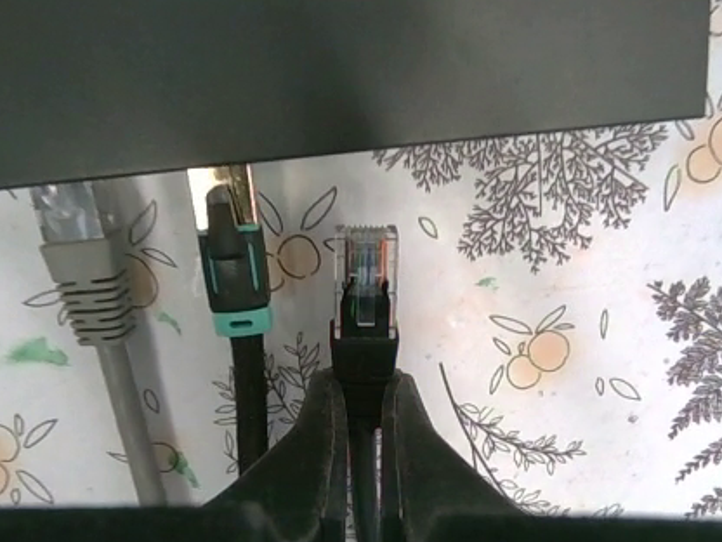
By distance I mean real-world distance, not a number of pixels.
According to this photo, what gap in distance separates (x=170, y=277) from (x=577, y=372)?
9.5 cm

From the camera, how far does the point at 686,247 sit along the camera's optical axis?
15.1cm

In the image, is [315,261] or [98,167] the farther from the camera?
[315,261]

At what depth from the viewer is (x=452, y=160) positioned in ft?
0.47

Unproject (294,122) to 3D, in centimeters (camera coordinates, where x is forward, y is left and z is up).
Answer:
(11.6, 1.1, 2.5)

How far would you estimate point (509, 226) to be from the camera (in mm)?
148

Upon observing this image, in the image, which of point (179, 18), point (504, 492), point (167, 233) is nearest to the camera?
point (179, 18)

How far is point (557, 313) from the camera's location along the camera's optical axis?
15.4 centimetres

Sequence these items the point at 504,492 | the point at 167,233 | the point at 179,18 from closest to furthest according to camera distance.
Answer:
1. the point at 179,18
2. the point at 167,233
3. the point at 504,492

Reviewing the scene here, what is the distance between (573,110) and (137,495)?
0.402 feet

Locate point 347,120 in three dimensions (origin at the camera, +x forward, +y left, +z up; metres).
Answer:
(0.116, 0.002, 0.025)

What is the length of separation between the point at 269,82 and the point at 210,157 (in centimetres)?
1.6

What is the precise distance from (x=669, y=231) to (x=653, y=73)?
46mm

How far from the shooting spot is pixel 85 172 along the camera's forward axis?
0.12 meters

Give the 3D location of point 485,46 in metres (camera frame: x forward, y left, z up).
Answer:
(0.114, -0.021, 0.037)

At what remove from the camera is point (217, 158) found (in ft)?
0.38

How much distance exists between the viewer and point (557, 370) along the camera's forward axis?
157mm

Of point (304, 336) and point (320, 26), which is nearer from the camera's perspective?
point (320, 26)

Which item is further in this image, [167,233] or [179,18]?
[167,233]

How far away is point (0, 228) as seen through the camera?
0.14 m

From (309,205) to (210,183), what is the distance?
25 mm

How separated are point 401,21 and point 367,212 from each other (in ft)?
0.14

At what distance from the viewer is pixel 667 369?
0.16 meters
